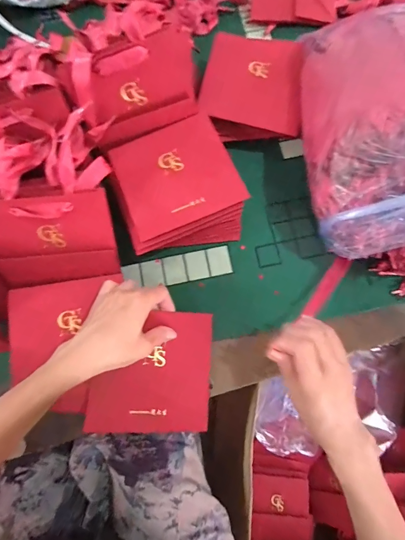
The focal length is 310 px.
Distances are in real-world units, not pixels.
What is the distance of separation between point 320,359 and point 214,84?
371mm

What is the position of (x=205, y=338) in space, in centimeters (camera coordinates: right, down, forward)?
(0.3, 8.7, 39.6)

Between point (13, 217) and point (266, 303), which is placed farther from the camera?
point (266, 303)

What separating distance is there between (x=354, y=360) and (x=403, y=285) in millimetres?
306

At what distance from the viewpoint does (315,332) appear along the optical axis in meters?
0.306

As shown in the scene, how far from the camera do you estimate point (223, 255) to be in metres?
0.426

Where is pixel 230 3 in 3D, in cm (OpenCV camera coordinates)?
(4.7, -44.7, 51.6)

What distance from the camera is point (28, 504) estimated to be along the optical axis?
40.8cm

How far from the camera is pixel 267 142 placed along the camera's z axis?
46.2 centimetres

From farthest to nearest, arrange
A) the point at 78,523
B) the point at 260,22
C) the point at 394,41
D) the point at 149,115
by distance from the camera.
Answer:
the point at 260,22, the point at 78,523, the point at 149,115, the point at 394,41

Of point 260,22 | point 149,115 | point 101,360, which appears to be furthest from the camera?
point 260,22

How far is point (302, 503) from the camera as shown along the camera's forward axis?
2.293 feet

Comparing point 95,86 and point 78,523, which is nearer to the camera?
point 95,86

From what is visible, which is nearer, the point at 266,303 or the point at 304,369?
the point at 304,369

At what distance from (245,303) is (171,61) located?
32.2 centimetres

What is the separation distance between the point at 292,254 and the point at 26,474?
1.487 feet

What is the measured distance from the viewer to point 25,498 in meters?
0.407

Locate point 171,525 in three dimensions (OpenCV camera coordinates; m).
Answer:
(-0.040, 0.336, 0.415)

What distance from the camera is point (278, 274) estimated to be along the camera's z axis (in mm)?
421

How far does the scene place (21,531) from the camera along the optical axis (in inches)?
16.06

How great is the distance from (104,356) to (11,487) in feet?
0.907

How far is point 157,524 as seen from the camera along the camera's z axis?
0.414 meters

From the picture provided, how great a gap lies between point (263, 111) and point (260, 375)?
1.161 feet
